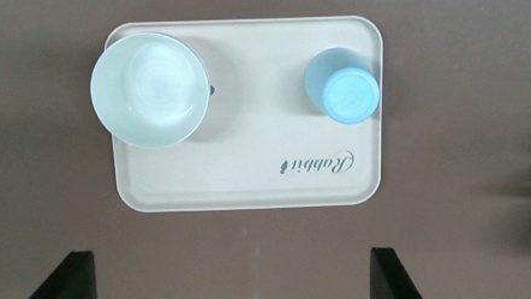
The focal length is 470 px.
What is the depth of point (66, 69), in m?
0.521
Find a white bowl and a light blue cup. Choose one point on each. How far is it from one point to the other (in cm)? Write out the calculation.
White bowl: at (149, 83), depth: about 50.7 cm
Light blue cup: at (339, 79), depth: about 43.7 cm
Difference in the image plane: about 19.5 cm
Depth difference = 50.7 - 43.7 = 7.0 cm
Straight-line distance = sqrt(difference in the image plane^2 + depth difference^2) = sqrt(19.5^2 + 7.0^2) = 20.7 cm
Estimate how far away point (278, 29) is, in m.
0.517
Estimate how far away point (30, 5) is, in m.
0.507
